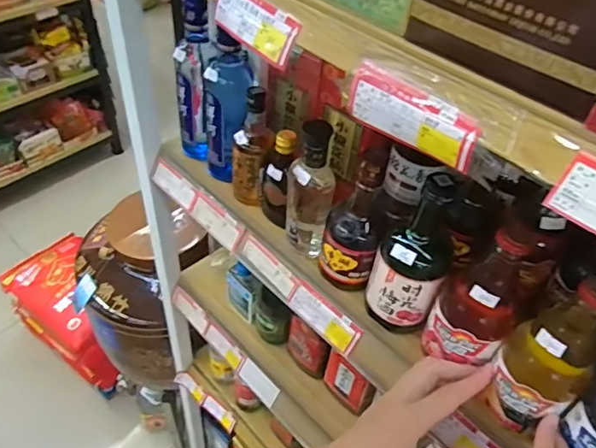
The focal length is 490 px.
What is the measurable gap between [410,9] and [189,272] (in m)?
0.699

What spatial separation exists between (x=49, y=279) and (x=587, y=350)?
163.5cm

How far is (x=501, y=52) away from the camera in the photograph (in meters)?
0.281

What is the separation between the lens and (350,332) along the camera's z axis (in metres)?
0.528

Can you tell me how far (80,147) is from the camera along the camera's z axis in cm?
242.5

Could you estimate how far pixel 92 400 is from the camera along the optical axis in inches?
72.01

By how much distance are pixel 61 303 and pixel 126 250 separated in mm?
621

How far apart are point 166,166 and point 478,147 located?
1.611 feet

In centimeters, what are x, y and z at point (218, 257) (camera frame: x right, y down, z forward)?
(-15.4, 6.3, 94.4)

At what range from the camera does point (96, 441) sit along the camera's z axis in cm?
173.0

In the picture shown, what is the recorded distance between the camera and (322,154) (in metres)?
0.484

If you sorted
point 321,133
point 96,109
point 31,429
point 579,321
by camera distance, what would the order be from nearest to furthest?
point 579,321
point 321,133
point 31,429
point 96,109

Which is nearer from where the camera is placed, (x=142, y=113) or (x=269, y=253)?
(x=269, y=253)

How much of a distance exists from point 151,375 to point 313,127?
100.5 centimetres

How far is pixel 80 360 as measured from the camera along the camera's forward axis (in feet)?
5.021

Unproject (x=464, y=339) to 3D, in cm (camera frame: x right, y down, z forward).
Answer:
(14.7, 10.2, 43.8)

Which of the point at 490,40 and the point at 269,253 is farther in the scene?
the point at 269,253

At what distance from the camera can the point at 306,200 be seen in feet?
1.715

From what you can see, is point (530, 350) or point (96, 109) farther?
point (96, 109)

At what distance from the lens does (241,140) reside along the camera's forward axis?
1.900 feet

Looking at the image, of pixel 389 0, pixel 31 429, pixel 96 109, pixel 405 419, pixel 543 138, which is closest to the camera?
pixel 543 138

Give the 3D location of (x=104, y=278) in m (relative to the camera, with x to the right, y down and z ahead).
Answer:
(-0.436, 0.120, 1.108)

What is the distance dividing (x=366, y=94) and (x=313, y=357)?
510mm
